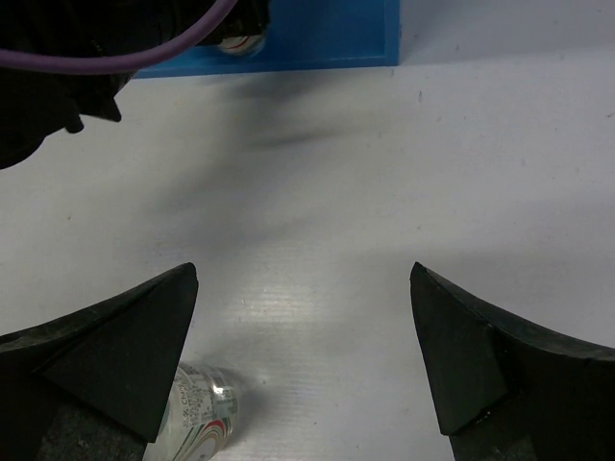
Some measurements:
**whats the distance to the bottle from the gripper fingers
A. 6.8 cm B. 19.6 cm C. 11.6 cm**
C

